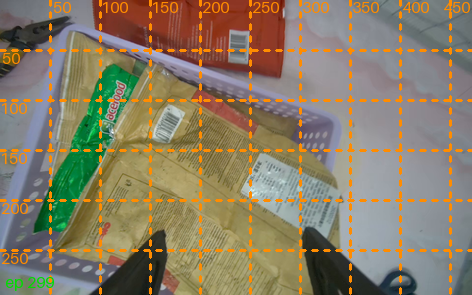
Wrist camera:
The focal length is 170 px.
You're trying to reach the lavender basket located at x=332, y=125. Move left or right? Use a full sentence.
Relative to my fingers, the lavender basket located at x=332, y=125 is on my right.
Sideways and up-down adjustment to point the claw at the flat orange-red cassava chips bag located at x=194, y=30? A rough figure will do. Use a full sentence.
To center the flat orange-red cassava chips bag located at x=194, y=30 on the tool axis, the gripper moves 65 mm to the left and 121 mm up.
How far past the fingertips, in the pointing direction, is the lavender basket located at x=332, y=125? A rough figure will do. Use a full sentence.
Only counting the approach direction, the lavender basket located at x=332, y=125 is forward of the fingertip plane by 135 mm.
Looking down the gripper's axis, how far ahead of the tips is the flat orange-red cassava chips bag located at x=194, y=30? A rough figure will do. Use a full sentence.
Depth-wise, along the approach, the flat orange-red cassava chips bag located at x=194, y=30 lies in front of the fingers by 242 mm.
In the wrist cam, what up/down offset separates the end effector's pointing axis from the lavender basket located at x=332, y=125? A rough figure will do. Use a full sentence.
The up/down move of the end effector in its own frame that lines it up with the lavender basket located at x=332, y=125 is 15 mm up.
